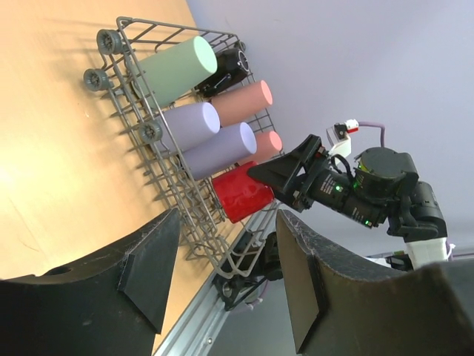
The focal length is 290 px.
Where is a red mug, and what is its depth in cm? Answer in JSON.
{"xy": [242, 196], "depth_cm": 47.0}
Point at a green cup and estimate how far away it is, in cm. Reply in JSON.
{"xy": [175, 70], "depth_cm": 44.6}
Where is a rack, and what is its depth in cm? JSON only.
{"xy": [165, 178], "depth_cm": 45.4}
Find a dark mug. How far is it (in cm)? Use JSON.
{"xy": [232, 70], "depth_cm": 62.2}
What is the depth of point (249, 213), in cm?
48.7
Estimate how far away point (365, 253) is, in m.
0.863
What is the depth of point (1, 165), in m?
0.295
